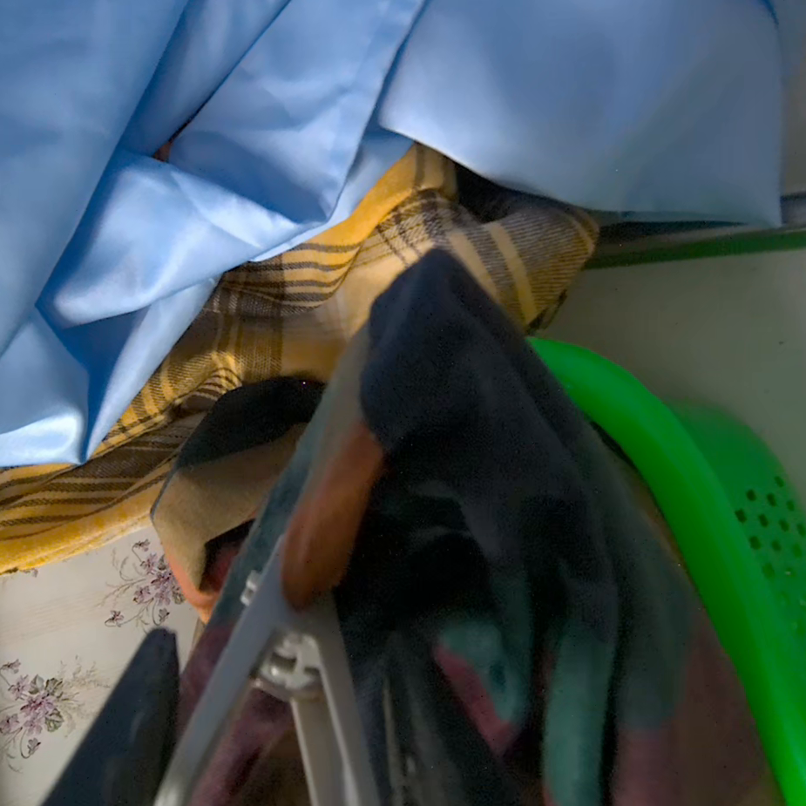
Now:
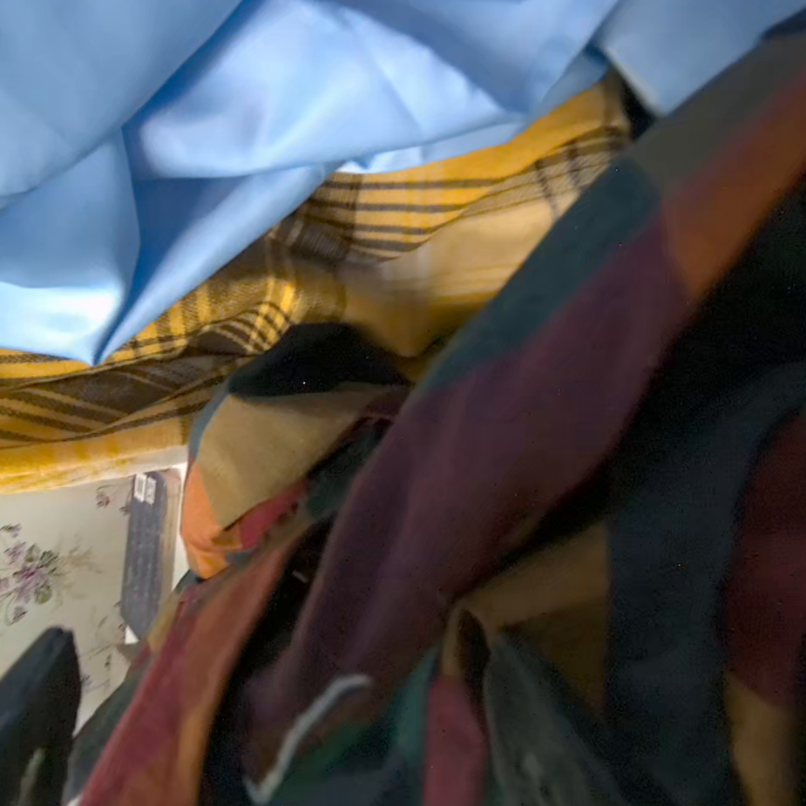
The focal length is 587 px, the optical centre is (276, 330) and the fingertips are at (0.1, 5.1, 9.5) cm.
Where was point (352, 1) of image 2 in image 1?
[183, 157]
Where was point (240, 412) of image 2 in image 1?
[185, 482]
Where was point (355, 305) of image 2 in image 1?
[288, 356]
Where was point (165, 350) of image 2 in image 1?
[151, 426]
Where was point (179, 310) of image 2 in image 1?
[149, 396]
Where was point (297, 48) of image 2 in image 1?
[148, 211]
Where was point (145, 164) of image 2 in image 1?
[66, 320]
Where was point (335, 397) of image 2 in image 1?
[270, 452]
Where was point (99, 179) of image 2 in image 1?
[29, 350]
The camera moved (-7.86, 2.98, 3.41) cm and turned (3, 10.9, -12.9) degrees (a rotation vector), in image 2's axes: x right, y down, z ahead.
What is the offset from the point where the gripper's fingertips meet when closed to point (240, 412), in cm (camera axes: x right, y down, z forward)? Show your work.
Same point in image 1: (185, 482)
Lens distortion: small
Without the rotation = (185, 482) rotated by (-3, -10.9, 12.9) degrees = (26, 485)
Parallax in x = 26 - 240 = -214 px
Pixels from centre = 26 - 276 = -250 px
Depth = (focal length * move right - pixels from centre * move ahead) / parallax = (587 * (-7.86) - (-250) * 3.41) / (-214) = (-4613.82 - (-852.5)) / (-214) = -3761.32 / (-214) = 17.6 cm
Right of the camera ~ -1.1 cm
Down from the camera ~ 2.3 cm
From the fingertips = (right, down, depth) - fingertips = (-1.1, 2.3, 17.6) - (0.1, 5.1, 9.5) = (-1.2, -2.8, 8.1) cm
Would closing now pinch that exact spot? no
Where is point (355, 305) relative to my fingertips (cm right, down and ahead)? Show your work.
Same point in image 1: (288, 356)
Lens distortion: small
Without the rotation = (288, 356) rotated by (-3, -10.9, 12.9) degrees = (166, 377)
Parallax in x = 166 - 355 = -189 px
Pixels from centre = 166 - 276 = -110 px
Depth = (focal length * move right - pixels from centre * move ahead) / parallax = (587 * (-7.86) - (-110) * 3.41) / (-189) = (-4613.82 - (-375.1)) / (-189) = -4238.72 / (-189) = 22.4 cm
Right of the camera = (x - centre x) * depth / focal length = (355 - 276) * 22.4 / 587 = 3.0 cm
Down from the camera = (y - centre y) * depth / focal length = (305 - 330) * 22.4 / 587 = -1.0 cm
From the fingertips = (right, down, depth) - fingertips = (3.0, -1.0, 22.4) - (0.1, 5.1, 9.5) = (2.9, -6.1, 12.9) cm
Would closing now pinch that exact spot? no
